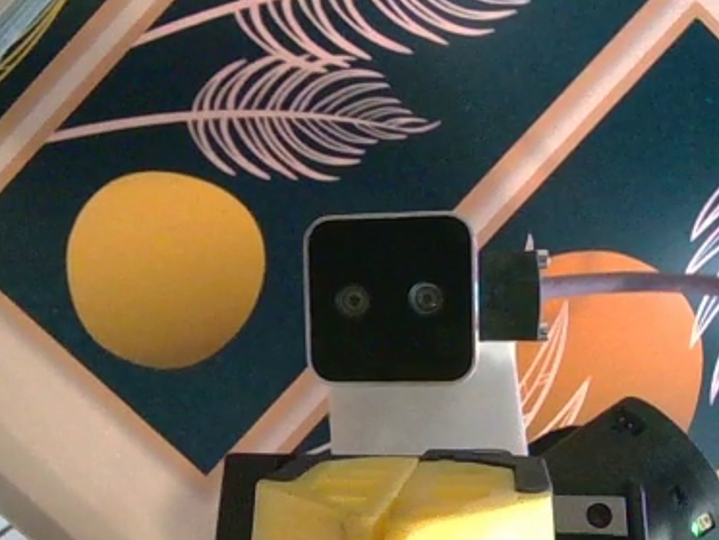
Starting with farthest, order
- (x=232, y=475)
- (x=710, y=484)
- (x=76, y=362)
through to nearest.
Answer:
(x=76, y=362), (x=710, y=484), (x=232, y=475)

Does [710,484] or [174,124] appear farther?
[174,124]

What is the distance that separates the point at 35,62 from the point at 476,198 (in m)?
0.410

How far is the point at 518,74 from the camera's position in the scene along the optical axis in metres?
0.703

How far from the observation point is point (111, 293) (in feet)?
2.266

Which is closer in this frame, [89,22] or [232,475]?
[232,475]

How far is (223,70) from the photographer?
696mm

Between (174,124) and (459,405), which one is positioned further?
(174,124)

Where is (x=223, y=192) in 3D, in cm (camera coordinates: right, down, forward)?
(-12.2, -6.8, 69.6)

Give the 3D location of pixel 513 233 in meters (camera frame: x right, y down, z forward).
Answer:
(0.140, -0.032, 0.702)

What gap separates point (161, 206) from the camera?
27.30 inches

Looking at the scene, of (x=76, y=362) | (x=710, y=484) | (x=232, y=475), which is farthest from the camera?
(x=76, y=362)

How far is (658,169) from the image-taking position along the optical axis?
0.705 m

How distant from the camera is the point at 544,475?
0.440ft

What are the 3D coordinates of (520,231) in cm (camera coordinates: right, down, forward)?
(14.7, -3.4, 70.2)

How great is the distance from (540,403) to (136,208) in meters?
0.409

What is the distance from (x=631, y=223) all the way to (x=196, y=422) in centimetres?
43.8

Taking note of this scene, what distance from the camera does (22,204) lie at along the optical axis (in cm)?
68.9

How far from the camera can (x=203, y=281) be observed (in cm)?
69.4

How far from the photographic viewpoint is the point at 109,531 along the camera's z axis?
0.683m

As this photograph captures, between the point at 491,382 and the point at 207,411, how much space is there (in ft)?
1.770

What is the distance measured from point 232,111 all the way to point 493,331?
55.0 centimetres

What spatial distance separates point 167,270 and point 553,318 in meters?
0.355
